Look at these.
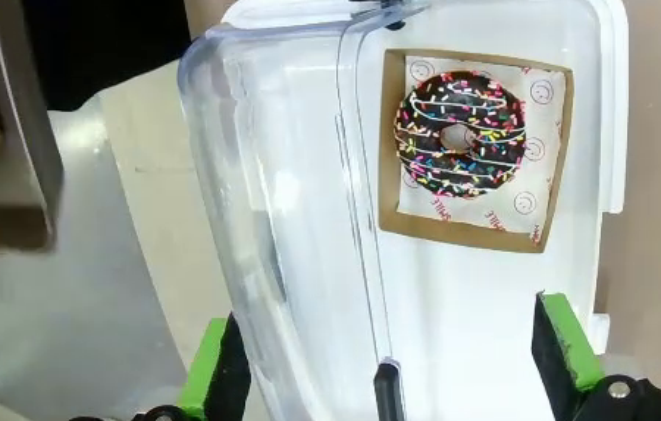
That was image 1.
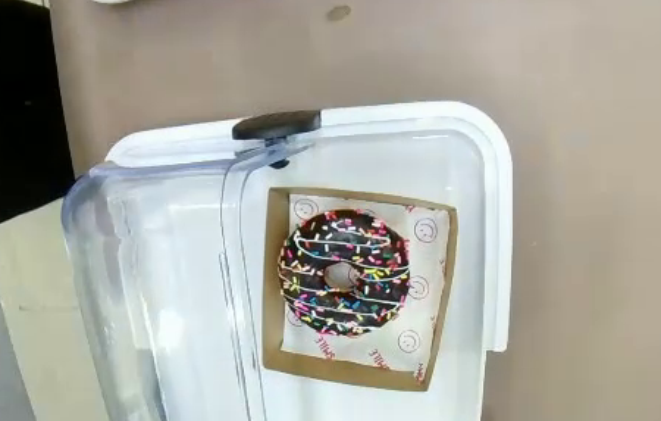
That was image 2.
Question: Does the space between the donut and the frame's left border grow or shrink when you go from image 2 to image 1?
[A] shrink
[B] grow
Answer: B

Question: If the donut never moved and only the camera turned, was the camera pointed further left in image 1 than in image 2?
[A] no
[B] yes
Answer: B

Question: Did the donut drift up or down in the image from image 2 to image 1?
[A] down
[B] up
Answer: B

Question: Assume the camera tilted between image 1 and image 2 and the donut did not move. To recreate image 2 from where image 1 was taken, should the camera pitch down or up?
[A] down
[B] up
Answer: B

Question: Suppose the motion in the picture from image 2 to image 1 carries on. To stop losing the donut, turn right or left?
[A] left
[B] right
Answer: B

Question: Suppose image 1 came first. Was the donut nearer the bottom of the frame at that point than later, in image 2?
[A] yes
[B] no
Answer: B

